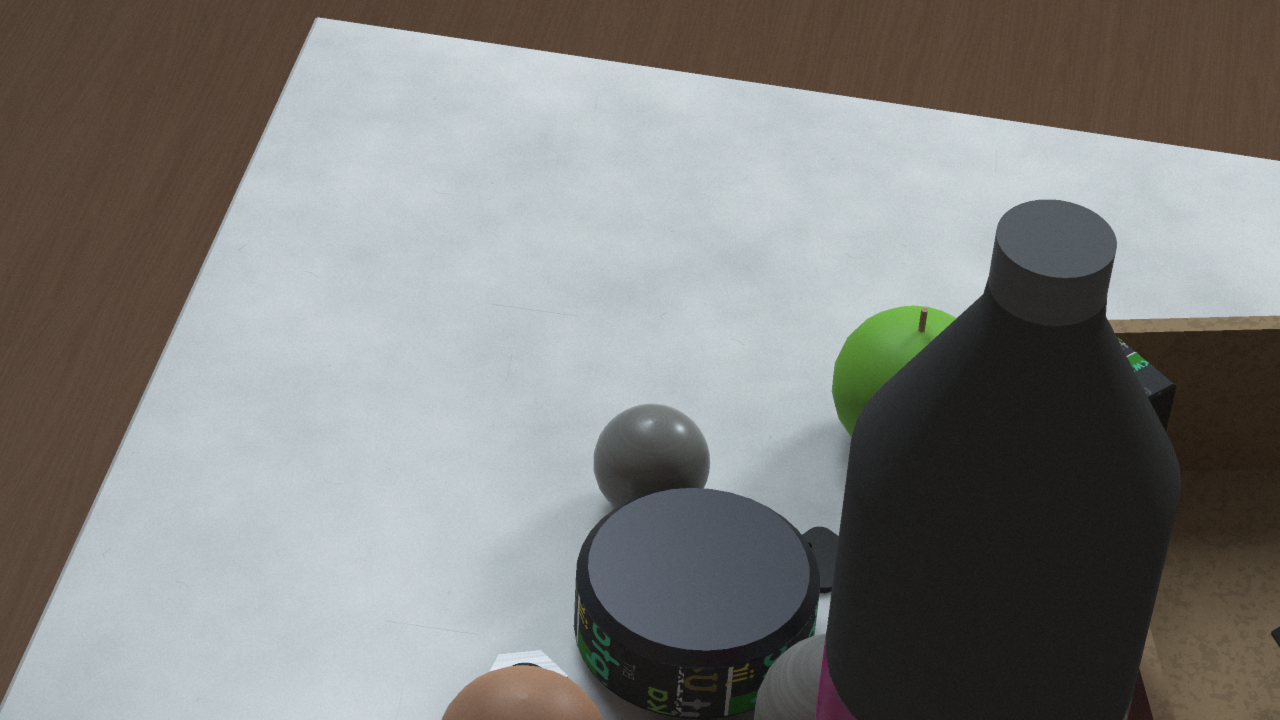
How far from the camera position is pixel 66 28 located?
7.523ft

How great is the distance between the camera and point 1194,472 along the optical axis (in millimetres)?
1112

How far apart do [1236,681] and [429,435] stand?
1.020 feet

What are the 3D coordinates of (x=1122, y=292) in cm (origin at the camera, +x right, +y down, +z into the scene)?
(19.5, -2.7, 119.1)

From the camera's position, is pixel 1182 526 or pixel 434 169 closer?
pixel 1182 526

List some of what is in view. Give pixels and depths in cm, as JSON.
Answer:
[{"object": "bottle", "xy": [1005, 503], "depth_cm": 74.7}, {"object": "ball", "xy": [649, 453], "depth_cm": 105.6}]

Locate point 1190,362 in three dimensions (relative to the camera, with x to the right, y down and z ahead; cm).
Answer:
(20.1, 0.1, 107.3)

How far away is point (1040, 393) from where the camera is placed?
738 mm

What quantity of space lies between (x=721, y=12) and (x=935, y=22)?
0.560 ft

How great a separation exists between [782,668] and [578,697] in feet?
0.228

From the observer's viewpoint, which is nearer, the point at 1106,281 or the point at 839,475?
the point at 1106,281

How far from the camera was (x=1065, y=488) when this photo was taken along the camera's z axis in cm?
74.6

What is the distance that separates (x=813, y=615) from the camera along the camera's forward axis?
1.016 meters

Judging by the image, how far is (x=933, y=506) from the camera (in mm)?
754

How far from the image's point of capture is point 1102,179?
1244 millimetres

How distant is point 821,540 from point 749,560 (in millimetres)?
60

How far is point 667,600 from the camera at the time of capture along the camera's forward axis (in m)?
1.009

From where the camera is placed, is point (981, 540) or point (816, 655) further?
point (816, 655)
